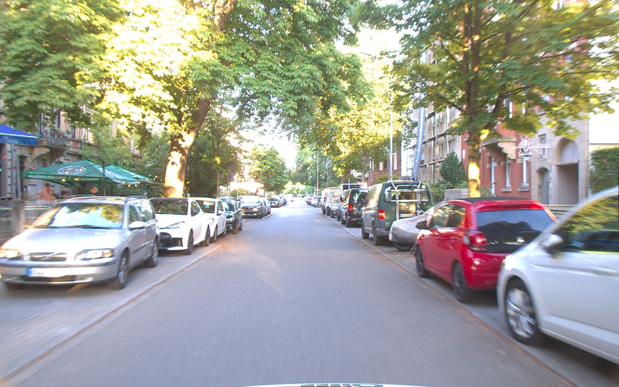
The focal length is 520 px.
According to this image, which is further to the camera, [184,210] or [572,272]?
[184,210]

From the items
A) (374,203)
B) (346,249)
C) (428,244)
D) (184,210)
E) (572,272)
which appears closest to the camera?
(572,272)

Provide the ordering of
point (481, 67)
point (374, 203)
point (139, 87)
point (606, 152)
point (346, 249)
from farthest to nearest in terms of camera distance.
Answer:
point (606, 152) > point (374, 203) > point (346, 249) > point (139, 87) > point (481, 67)

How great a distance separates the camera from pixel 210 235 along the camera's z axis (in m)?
16.8

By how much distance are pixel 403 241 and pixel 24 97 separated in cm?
1229

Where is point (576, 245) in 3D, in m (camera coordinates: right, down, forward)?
(2.34, 0.47, 4.64)

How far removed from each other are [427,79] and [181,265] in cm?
842

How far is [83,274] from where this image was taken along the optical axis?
765 cm

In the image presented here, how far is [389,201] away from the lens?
16.0m

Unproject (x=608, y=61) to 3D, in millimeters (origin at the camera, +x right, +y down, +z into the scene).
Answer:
(6152, -2563, 10895)

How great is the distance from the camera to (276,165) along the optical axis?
3134 inches

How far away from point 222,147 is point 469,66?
70.5 feet

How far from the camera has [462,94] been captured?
15754 millimetres

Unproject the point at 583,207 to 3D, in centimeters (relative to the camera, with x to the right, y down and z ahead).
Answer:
(244, 15, 473)

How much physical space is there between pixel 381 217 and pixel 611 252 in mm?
11977

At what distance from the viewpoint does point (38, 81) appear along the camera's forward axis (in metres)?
14.5

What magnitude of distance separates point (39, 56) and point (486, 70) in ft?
44.4

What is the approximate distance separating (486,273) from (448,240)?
1.11m

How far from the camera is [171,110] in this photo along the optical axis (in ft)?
63.0

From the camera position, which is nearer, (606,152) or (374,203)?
(374,203)

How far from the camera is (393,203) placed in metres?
16.0

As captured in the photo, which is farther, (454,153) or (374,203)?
(454,153)

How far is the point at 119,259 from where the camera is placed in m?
8.16
